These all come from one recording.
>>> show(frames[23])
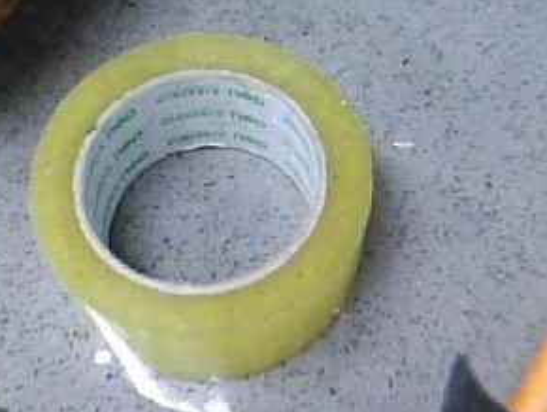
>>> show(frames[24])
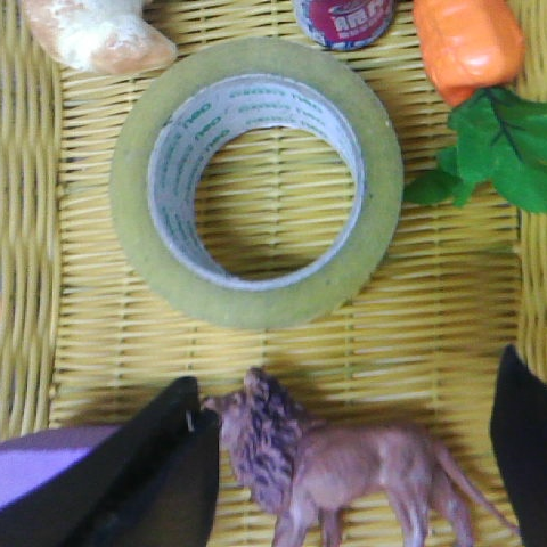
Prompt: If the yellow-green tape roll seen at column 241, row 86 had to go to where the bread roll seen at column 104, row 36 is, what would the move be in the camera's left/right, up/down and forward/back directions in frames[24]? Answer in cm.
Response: Left by 6.0 cm / up by 2.6 cm / forward by 1.8 cm

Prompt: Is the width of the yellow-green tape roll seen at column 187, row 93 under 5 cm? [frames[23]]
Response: No

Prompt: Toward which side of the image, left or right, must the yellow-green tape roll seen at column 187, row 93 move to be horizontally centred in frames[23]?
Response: Right

